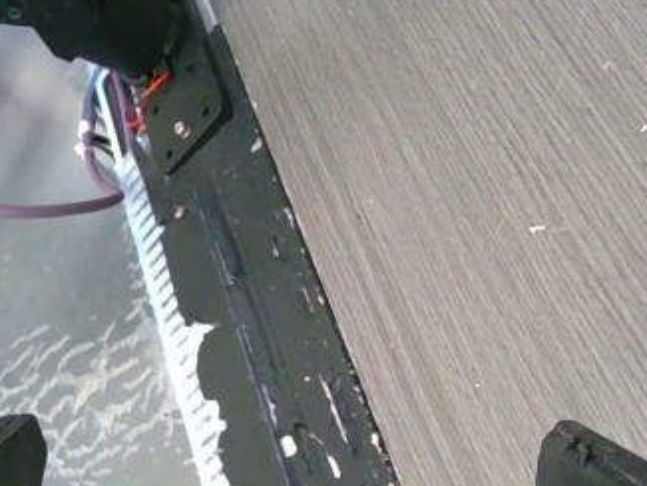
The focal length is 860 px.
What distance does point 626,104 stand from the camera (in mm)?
358

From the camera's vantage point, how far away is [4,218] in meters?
0.73

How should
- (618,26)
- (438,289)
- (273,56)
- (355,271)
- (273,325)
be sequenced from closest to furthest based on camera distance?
(618,26) < (438,289) < (355,271) < (273,325) < (273,56)

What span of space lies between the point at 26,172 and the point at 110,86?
0.437 ft

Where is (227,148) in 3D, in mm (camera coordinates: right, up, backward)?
(-59, 57, -535)

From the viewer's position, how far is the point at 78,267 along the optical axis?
2.060ft

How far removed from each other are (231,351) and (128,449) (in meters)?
0.11

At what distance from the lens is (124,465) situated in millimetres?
539

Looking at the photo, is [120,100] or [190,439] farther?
[120,100]

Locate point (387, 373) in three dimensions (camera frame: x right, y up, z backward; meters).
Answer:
(0.030, -0.063, -0.412)

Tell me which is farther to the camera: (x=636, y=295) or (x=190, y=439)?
(x=190, y=439)

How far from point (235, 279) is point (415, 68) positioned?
0.514ft

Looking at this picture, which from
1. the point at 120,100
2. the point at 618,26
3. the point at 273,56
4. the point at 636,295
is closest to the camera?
the point at 636,295

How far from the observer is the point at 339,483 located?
0.42 metres

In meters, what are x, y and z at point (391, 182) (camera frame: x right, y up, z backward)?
(0.033, 0.029, -0.438)

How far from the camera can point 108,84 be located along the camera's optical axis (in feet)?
2.12

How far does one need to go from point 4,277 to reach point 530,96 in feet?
1.60

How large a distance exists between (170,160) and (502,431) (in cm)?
29.8

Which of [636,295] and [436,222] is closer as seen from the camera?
[636,295]

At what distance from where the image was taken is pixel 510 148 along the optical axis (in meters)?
0.39

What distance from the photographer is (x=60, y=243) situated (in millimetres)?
654

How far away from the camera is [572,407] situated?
1.126 feet

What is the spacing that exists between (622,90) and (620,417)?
0.13 meters
